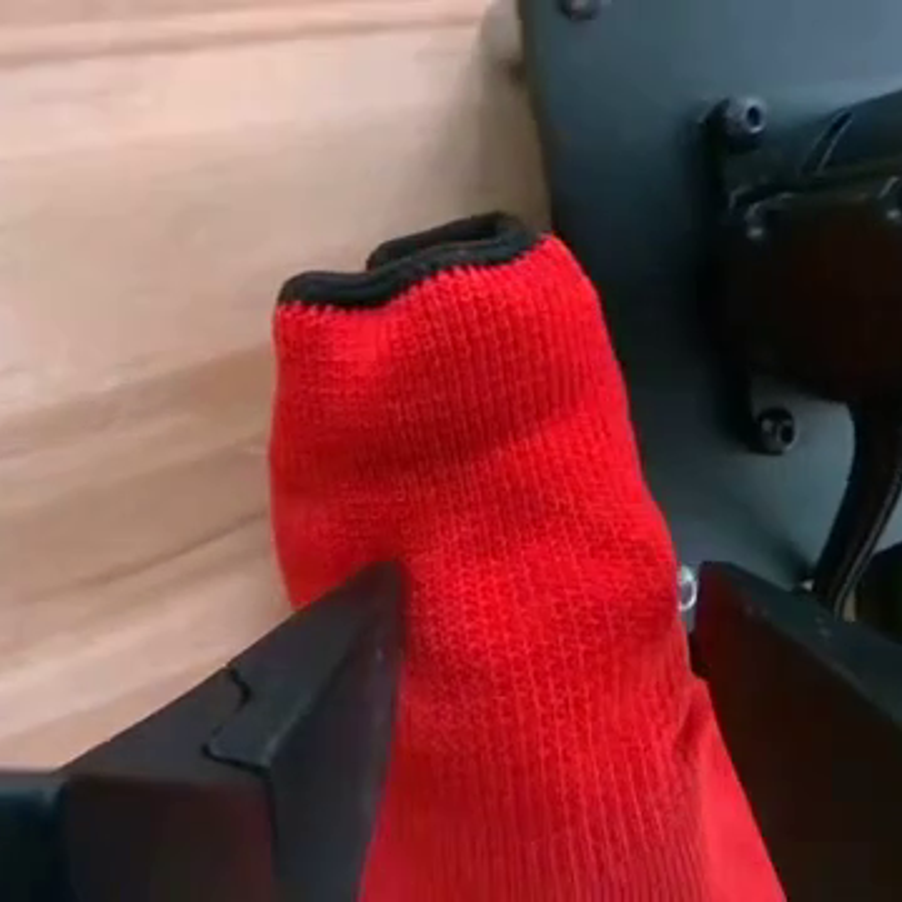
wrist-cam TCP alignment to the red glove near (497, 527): Left 0.9 centimetres / up 0.9 centimetres.
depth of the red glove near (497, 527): 10.7 centimetres.
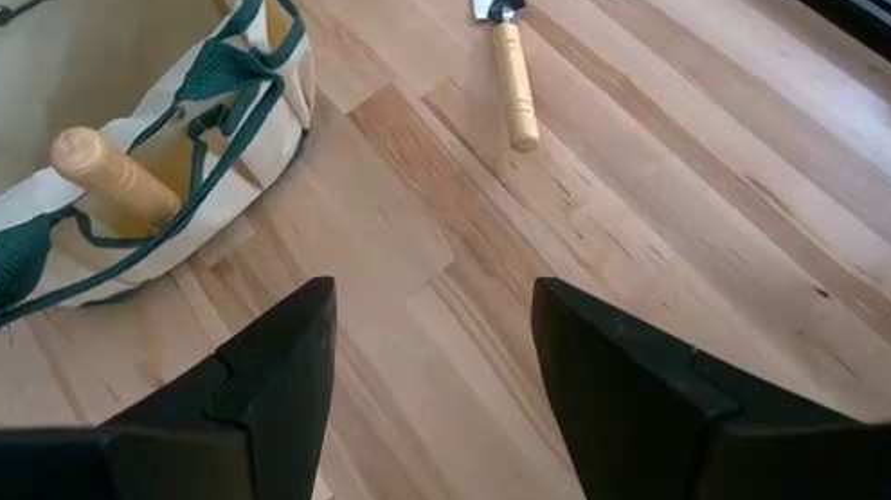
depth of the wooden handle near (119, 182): 19.1 centimetres.
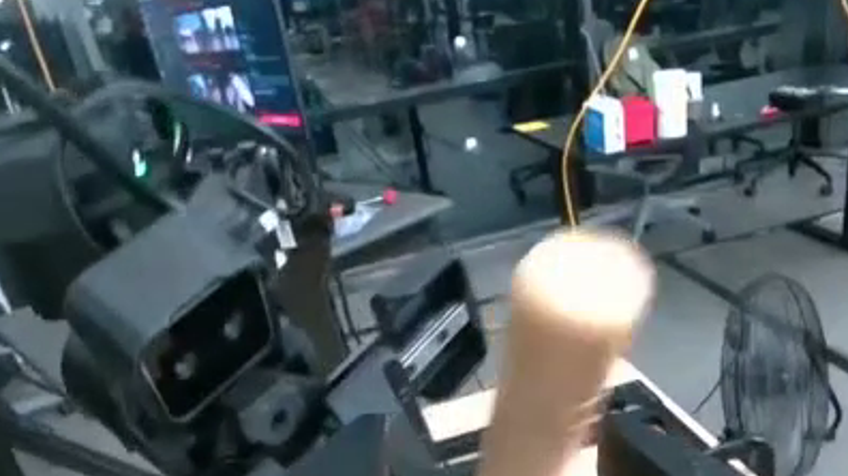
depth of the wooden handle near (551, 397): 10.1 centimetres.
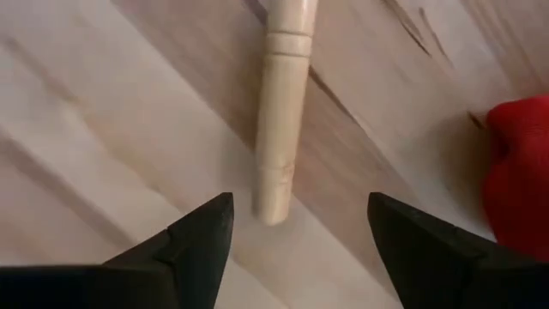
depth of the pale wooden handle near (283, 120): 11.2 centimetres.
